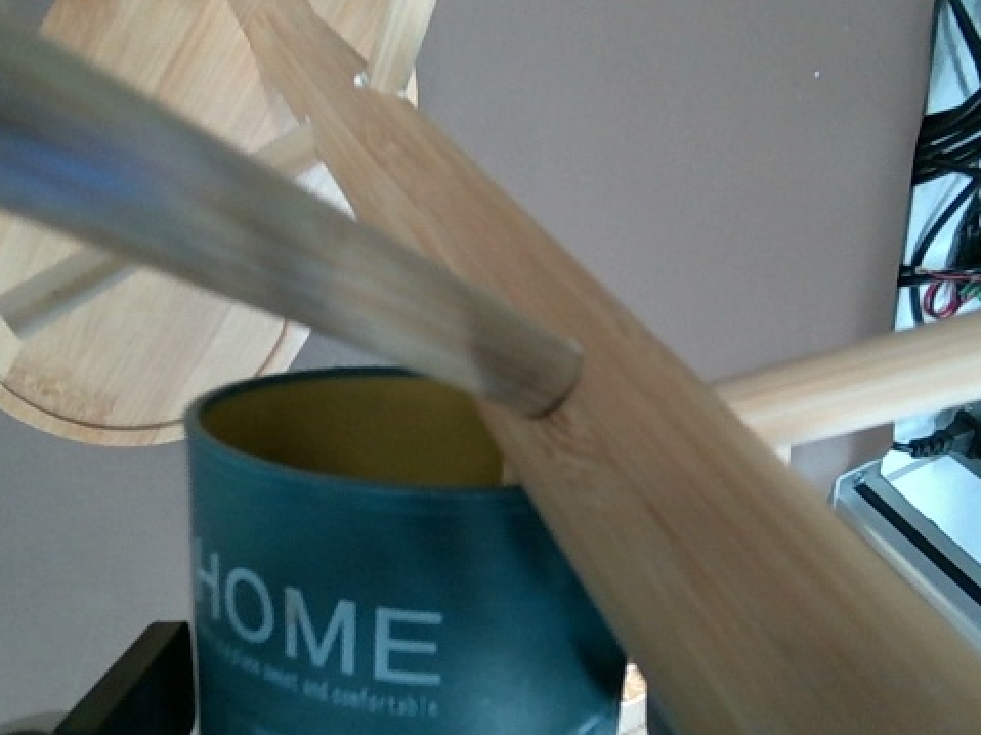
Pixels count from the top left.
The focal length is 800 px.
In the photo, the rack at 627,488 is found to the right of the gripper.
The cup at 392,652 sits 6.6 centimetres from the gripper's fingertips.
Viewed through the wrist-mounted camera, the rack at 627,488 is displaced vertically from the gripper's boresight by 5.9 centimetres up.
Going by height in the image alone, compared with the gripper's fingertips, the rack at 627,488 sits higher.
